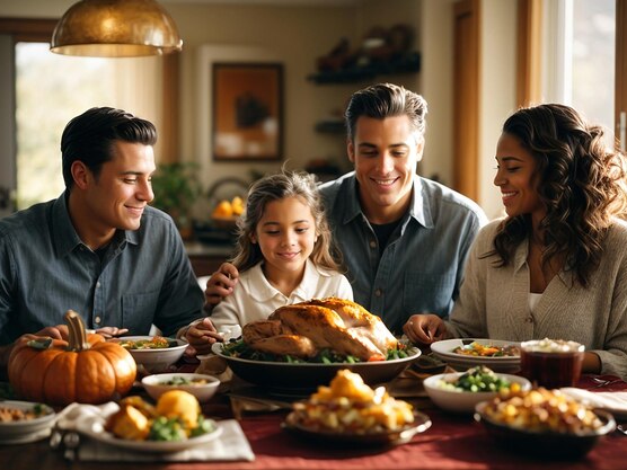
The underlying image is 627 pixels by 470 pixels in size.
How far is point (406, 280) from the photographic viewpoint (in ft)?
11.0

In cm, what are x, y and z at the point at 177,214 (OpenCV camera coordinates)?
(-110, -16, 786)

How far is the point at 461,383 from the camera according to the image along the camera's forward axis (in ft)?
6.48

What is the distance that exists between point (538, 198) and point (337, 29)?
5.58 metres

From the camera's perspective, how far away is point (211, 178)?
26.4ft

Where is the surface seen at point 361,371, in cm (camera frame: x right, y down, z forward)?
(10, 29, 205)

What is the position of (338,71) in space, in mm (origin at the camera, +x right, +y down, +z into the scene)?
(198, -1277, 7603)

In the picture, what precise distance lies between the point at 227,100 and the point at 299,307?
6.01m

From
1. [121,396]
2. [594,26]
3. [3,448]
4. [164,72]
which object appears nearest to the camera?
[3,448]

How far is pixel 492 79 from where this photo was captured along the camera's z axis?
6034 millimetres

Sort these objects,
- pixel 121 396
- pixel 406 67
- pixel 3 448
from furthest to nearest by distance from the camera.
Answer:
pixel 406 67 > pixel 121 396 > pixel 3 448

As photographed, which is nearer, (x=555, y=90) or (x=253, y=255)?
(x=253, y=255)

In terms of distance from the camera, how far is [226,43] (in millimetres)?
8012

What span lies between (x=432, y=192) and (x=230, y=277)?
2.93 ft

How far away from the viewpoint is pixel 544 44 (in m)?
5.79

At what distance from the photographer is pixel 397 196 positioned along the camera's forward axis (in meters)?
3.31

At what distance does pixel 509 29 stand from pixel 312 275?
11.1 feet

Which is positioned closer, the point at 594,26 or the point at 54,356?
the point at 54,356

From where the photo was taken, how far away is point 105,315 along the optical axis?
9.70 feet

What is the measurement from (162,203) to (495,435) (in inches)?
244

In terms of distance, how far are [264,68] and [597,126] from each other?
5440 mm

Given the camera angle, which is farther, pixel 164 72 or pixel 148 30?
pixel 164 72

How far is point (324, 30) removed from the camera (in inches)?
319
